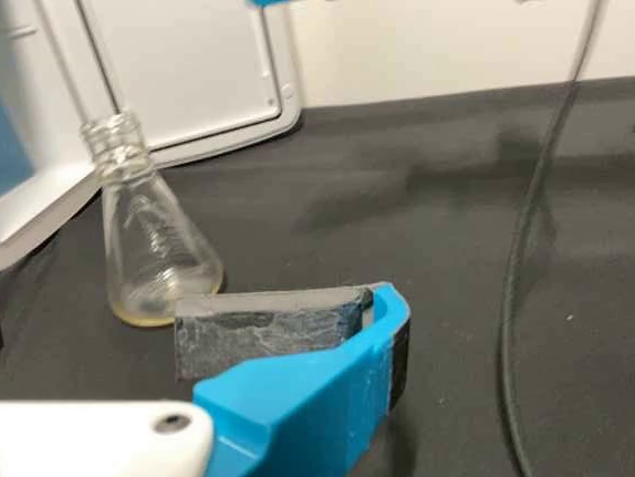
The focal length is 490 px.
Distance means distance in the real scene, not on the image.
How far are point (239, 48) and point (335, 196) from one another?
0.941 ft

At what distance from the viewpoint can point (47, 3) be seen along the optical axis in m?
0.553

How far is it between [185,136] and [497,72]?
1.464 ft

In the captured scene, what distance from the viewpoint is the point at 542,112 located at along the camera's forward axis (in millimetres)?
610

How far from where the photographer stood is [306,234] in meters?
0.428

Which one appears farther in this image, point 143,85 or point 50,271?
point 143,85

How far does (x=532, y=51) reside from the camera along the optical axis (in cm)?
69.3

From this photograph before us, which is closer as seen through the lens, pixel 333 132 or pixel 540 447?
pixel 540 447

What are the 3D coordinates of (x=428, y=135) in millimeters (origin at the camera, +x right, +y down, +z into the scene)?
(135, -125, 603)

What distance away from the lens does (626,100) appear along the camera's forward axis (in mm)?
598

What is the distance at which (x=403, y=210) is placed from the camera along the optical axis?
17.25 inches

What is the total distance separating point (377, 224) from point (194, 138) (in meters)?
0.345

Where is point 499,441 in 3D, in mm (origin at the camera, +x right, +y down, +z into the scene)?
(81, 90, 220)

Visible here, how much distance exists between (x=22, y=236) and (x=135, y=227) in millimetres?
219

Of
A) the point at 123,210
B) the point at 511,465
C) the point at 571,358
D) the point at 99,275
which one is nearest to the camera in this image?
the point at 511,465

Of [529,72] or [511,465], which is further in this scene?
[529,72]

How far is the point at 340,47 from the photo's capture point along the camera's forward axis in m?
0.753

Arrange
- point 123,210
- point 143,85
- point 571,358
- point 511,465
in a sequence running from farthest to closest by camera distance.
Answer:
point 143,85 → point 123,210 → point 571,358 → point 511,465

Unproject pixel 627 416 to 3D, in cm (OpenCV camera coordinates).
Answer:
(13.8, 8.0, 22.1)

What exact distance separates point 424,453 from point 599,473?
0.228 ft

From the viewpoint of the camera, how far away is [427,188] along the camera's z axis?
0.470 m

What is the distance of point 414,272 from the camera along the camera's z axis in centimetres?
34.9

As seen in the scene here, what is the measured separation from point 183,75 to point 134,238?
14.98 inches
